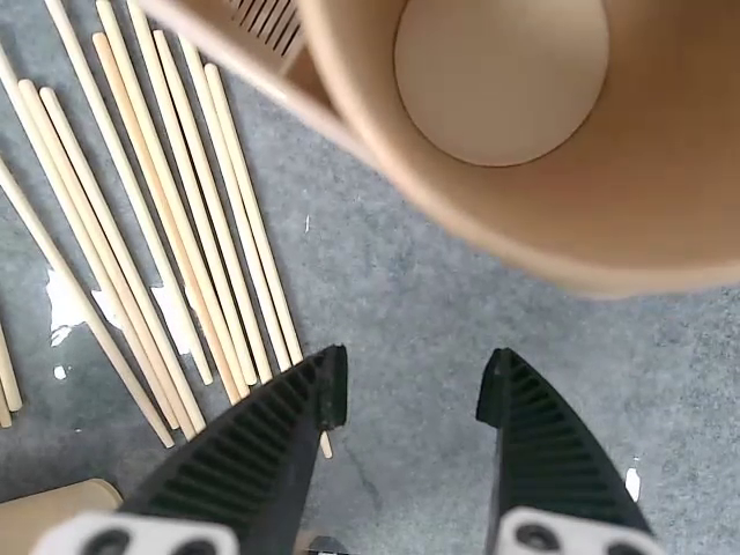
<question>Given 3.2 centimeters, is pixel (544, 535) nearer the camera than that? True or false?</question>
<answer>False.</answer>
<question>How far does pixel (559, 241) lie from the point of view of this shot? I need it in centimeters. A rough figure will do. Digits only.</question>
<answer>6</answer>
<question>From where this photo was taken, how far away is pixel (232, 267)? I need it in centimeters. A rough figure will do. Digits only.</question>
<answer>24</answer>
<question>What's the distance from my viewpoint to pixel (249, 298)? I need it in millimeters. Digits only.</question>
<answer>249</answer>
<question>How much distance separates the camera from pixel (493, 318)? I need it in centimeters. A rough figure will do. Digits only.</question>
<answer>26</answer>
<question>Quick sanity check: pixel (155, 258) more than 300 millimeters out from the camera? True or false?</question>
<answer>False.</answer>
